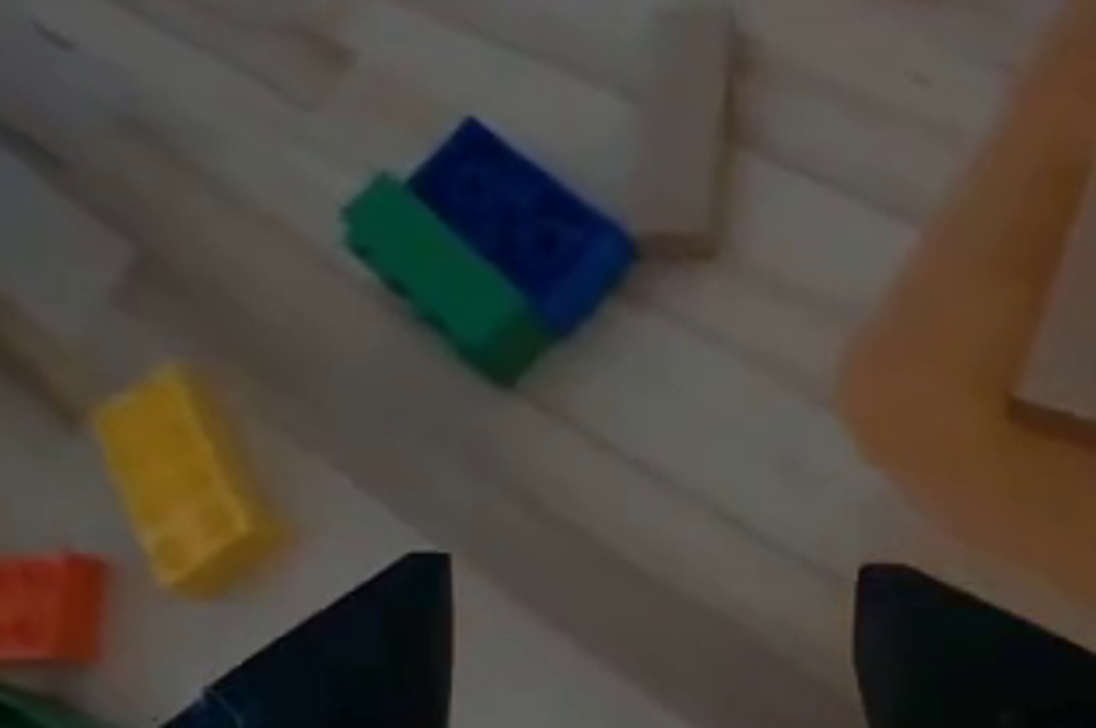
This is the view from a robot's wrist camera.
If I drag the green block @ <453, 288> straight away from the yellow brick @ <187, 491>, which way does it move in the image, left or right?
right
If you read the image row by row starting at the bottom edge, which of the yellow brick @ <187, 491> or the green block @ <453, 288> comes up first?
the yellow brick
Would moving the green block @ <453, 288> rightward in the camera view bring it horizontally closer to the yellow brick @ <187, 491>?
no
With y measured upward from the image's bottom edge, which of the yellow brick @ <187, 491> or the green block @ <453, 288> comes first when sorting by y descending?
the green block
